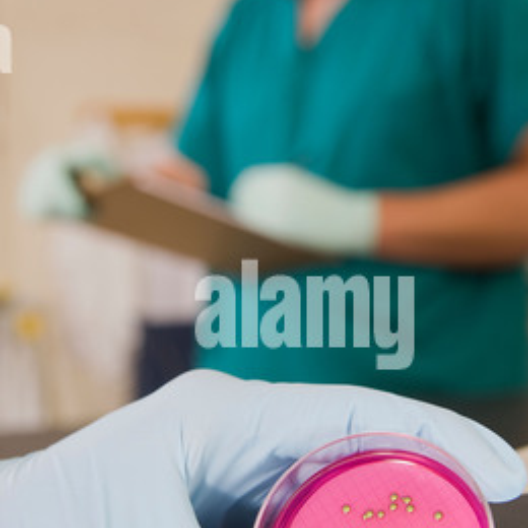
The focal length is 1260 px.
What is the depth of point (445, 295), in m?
1.56
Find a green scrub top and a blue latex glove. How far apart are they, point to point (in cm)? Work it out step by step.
Green scrub top: at (397, 133), depth ≈ 157.3 cm
Blue latex glove: at (307, 210), depth ≈ 149.5 cm
Difference in the image plane ≈ 15.3 cm
Depth difference = 157.3 - 149.5 = 7.8 cm
Distance = √(difference in the image plane² + depth difference²) = √(15.3² + 7.8²) = 17.2 cm
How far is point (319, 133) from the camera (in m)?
1.61
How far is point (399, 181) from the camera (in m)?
1.60
